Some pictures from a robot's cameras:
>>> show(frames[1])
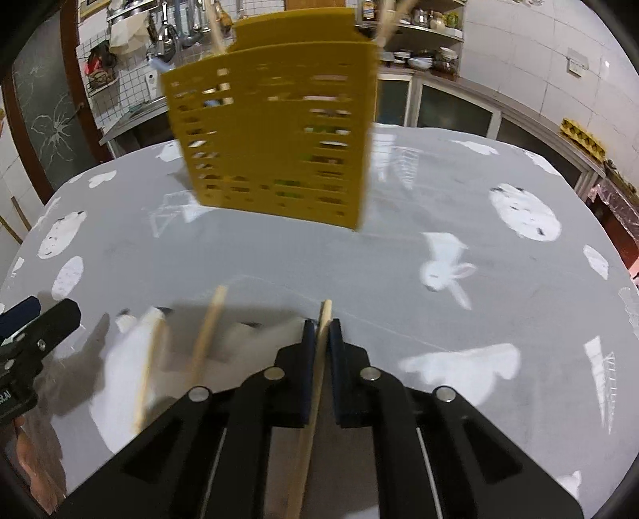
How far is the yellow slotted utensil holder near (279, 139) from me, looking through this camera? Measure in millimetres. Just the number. 142
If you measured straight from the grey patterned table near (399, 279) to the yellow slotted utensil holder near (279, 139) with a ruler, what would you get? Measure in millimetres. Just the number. 117
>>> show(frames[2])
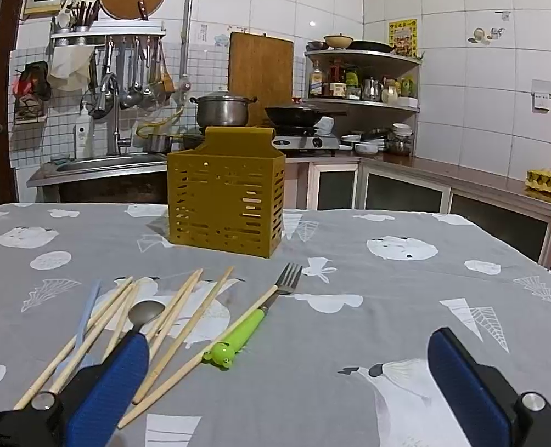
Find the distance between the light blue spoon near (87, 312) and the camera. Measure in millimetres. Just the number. 287
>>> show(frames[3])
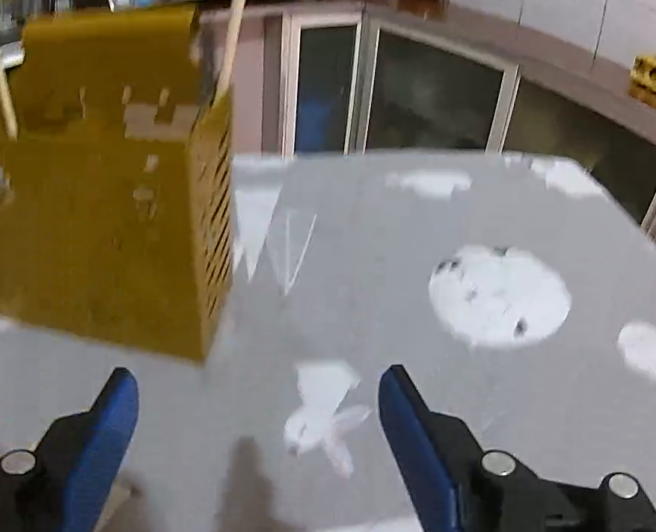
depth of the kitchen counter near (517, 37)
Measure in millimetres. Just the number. 1177
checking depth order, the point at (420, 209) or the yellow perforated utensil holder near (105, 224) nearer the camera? yellow perforated utensil holder near (105, 224)
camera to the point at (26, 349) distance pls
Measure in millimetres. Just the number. 220
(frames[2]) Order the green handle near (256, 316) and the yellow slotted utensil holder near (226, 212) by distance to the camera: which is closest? green handle
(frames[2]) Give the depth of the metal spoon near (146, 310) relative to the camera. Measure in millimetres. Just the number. 300
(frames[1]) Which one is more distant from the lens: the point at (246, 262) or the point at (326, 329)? point at (246, 262)
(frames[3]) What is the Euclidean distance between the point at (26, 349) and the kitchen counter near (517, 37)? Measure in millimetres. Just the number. 1416
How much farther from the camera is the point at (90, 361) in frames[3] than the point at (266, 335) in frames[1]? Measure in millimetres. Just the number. 95
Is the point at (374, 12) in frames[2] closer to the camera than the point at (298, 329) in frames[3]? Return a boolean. false
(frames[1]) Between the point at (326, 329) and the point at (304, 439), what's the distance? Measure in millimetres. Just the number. 59
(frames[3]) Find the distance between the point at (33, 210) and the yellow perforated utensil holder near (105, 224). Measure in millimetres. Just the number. 39
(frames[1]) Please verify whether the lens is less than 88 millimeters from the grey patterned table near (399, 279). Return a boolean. false
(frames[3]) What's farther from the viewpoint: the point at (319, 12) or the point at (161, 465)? point at (319, 12)
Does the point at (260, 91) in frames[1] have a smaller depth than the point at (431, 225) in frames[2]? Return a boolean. true
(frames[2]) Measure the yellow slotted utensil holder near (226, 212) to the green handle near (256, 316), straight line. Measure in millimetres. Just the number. 182
